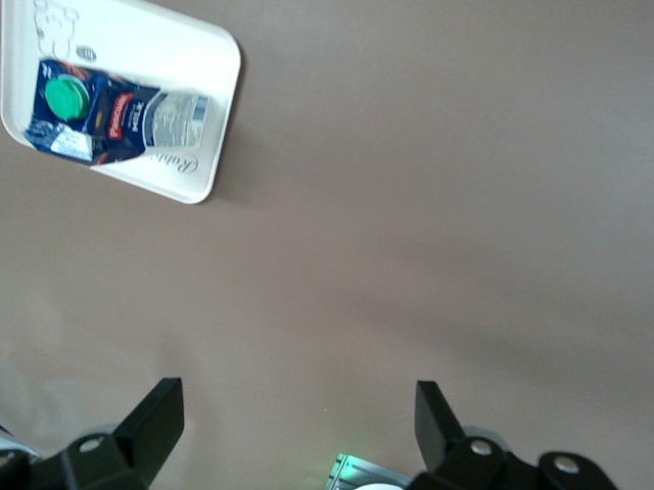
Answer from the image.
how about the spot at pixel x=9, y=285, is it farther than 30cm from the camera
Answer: yes
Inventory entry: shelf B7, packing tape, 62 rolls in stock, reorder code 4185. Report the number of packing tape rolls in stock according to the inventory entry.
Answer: The inventory entry lists 62 rolls of packing tape in stock.
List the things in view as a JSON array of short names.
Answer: ["white tray", "dark blue carton with green cap", "black gripper jaws", "teal-edged object", "brownish-grey surface"]
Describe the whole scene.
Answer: A white tray with a cartoon animal drawing sits at the upper left of a plain brownish-grey surface, with a dark blue carton with a green cap lying on it. Two black gripper jaws reach in from the bottom edge, and a partly visible teal-edged object lies between them. Most of the surface is empty.
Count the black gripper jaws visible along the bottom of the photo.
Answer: There are two black gripper jaws.
